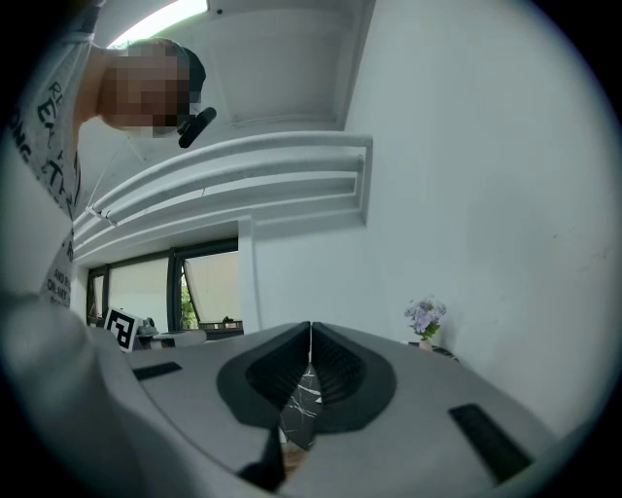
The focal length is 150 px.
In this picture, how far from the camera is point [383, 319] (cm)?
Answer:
96.8 centimeters.
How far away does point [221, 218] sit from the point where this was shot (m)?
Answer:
Around 1.089 meters.
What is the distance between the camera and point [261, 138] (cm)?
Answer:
74.6 centimeters or so.
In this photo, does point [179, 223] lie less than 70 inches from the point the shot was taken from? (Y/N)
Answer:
Y
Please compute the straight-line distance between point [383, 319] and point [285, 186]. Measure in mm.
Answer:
Close to 1319 millimeters.
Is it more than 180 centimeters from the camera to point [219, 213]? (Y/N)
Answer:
N
